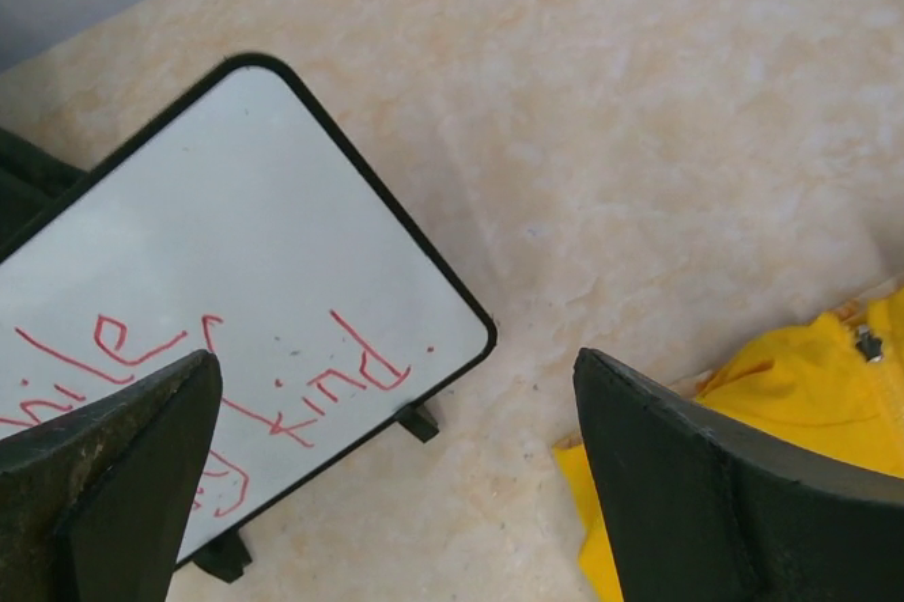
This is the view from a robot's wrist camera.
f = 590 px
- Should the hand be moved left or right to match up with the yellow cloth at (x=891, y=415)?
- Right
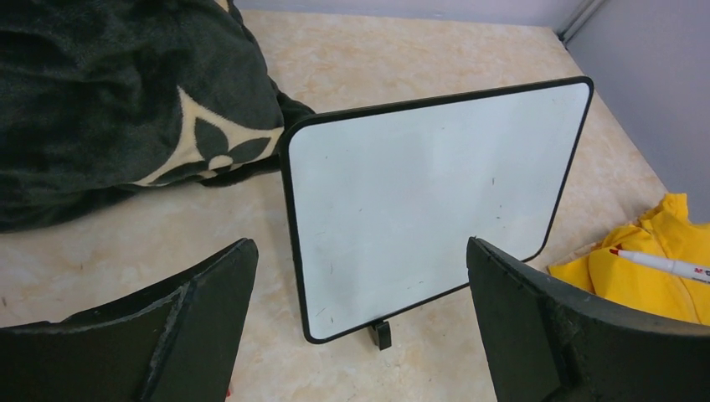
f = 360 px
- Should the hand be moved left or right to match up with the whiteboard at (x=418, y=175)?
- Right
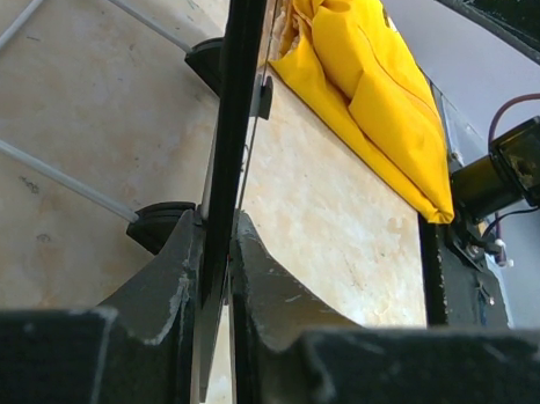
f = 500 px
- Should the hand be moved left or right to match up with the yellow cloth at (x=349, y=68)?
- Right
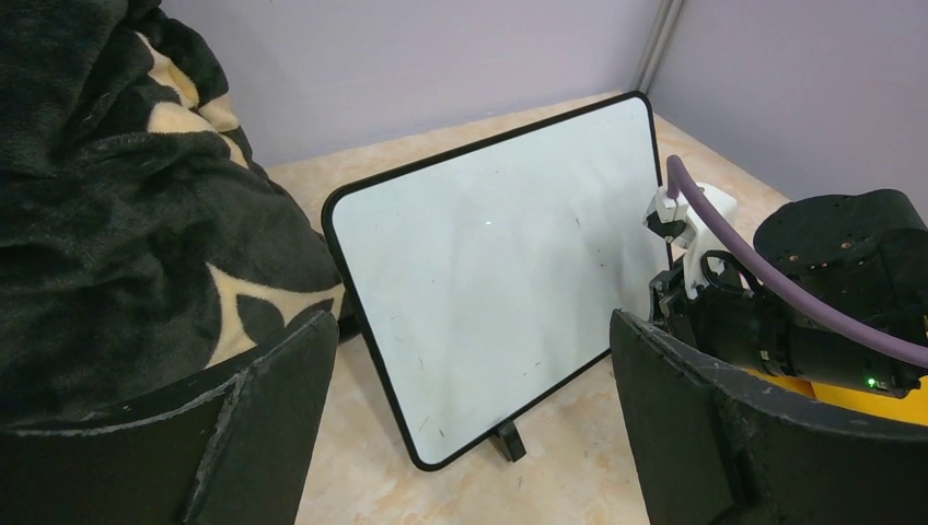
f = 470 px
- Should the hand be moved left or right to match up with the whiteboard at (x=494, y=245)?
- Right
